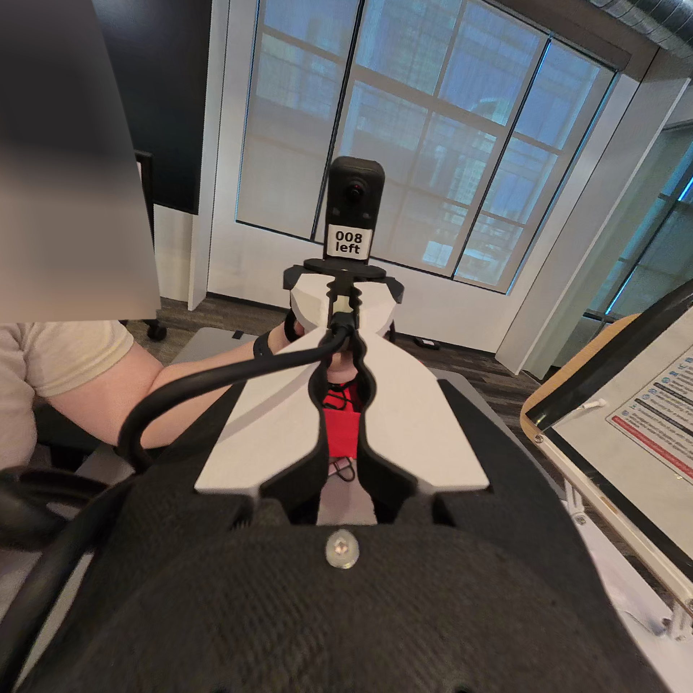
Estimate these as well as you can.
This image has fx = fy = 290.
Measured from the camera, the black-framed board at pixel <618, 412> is 0.36 m away.
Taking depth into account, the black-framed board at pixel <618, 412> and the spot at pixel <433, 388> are 0.42 m apart.
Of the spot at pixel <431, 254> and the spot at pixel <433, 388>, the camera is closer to the spot at pixel <433, 388>.
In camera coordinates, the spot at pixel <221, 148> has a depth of 2.37 m.
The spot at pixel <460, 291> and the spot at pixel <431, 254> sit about 0.52 m from each other.
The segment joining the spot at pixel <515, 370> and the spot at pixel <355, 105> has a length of 3.02 m.
